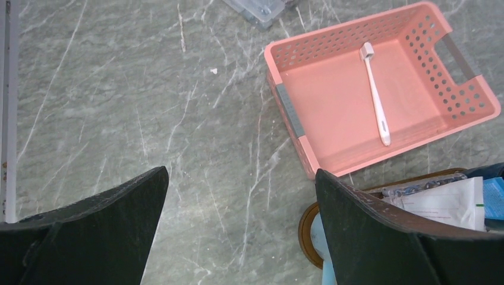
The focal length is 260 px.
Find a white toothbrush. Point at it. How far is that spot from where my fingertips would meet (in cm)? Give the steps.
Where the fingertips would meet: at (240, 174), depth ≈ 14.9 cm
White toothbrush: at (366, 50), depth ≈ 44.7 cm
Forward = object depth - fingertip depth = 44.7 - 14.9 = 29.8 cm
Right of the fingertips ≈ 20.8 cm
Down from the fingertips ≈ -18.2 cm
Total distance = √(forward² + right² + down²) = √(29.8² + 20.8² + (-18.2)²) = 40.6 cm
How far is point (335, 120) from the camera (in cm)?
43.1
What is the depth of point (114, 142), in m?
0.405
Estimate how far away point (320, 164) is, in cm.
41.0
